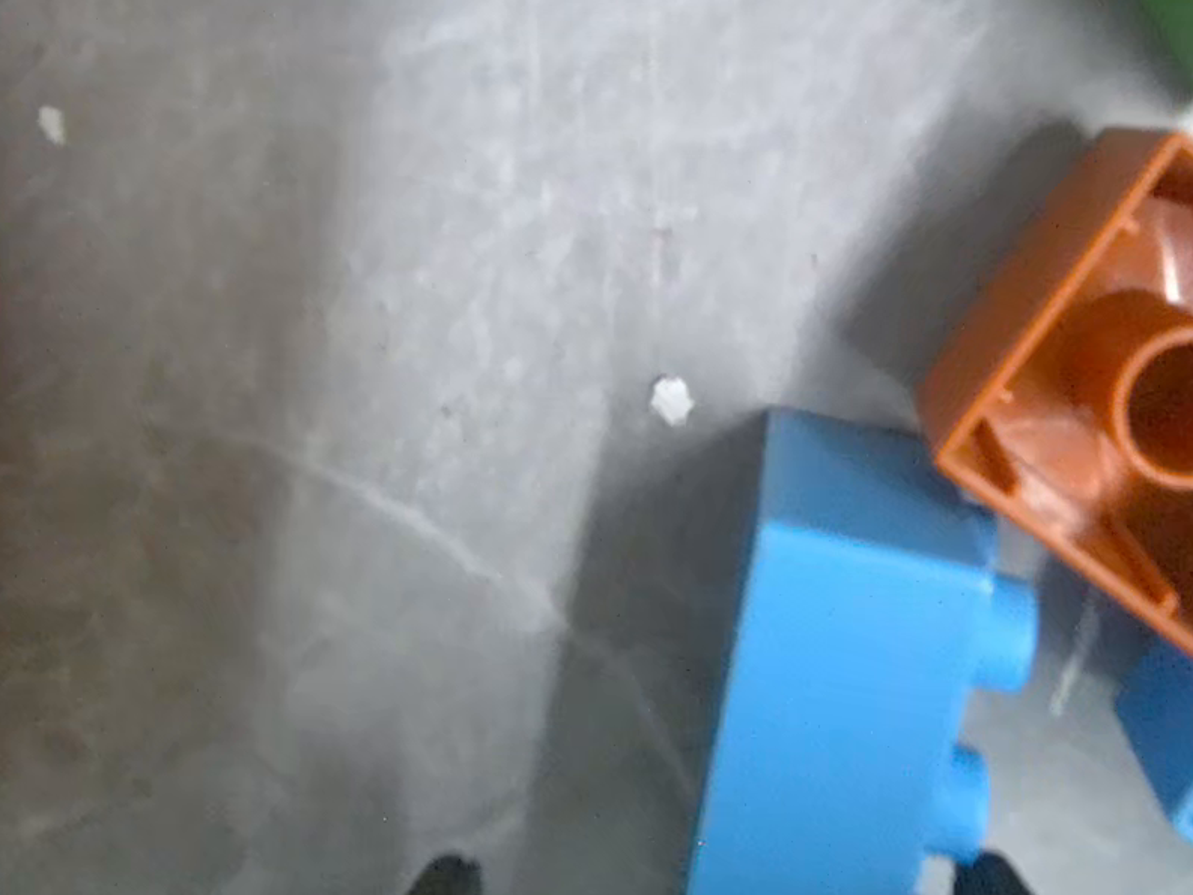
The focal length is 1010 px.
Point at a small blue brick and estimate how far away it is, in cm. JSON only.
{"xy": [886, 621], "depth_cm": 8.0}
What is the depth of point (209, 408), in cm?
11.5
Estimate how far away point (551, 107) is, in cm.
10.5
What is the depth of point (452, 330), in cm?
11.1
